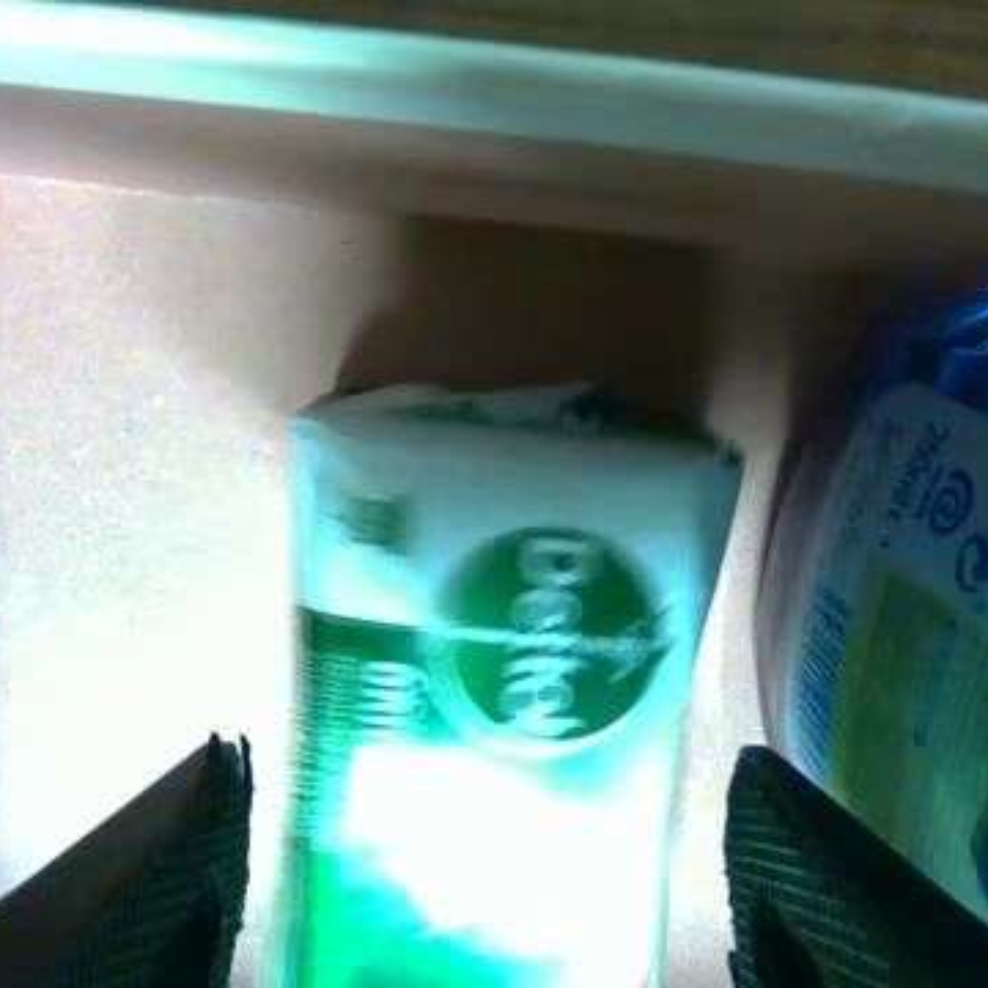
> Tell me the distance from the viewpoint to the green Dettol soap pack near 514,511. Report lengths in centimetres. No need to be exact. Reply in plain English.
Measured from the camera, the green Dettol soap pack near 514,511 is 11 cm away.
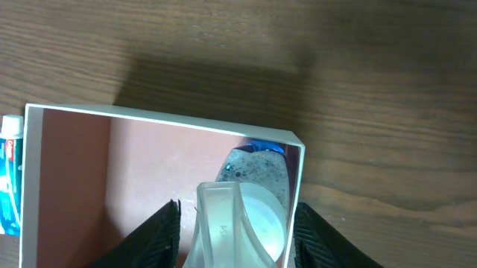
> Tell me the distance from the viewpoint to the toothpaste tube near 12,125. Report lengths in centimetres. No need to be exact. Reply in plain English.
Measured from the camera, the toothpaste tube near 12,125 is 25 cm away.
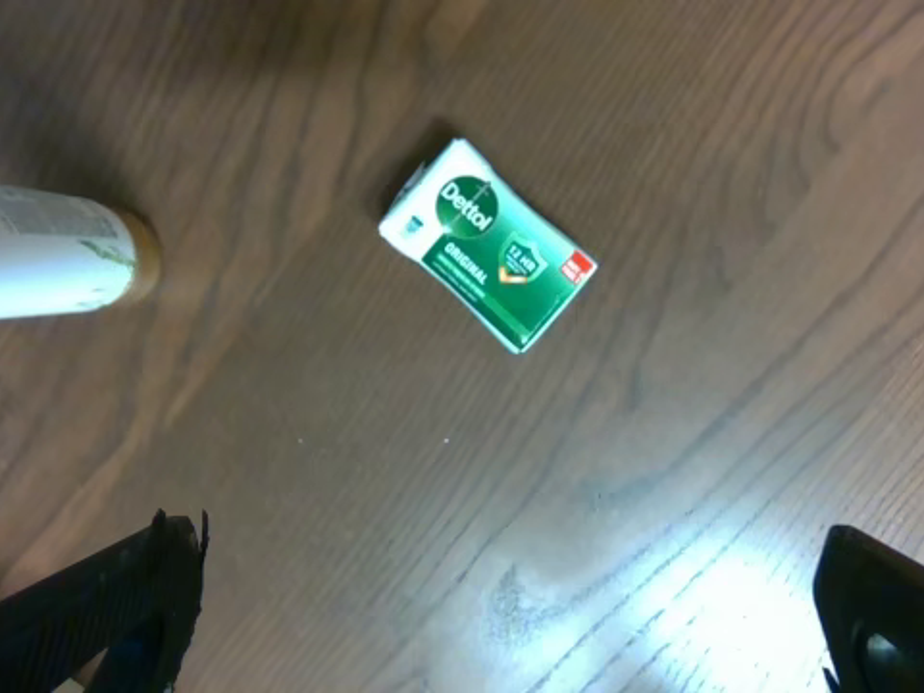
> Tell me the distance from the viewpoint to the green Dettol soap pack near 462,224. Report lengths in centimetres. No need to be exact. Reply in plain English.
Measured from the camera, the green Dettol soap pack near 462,224 is 28 cm away.
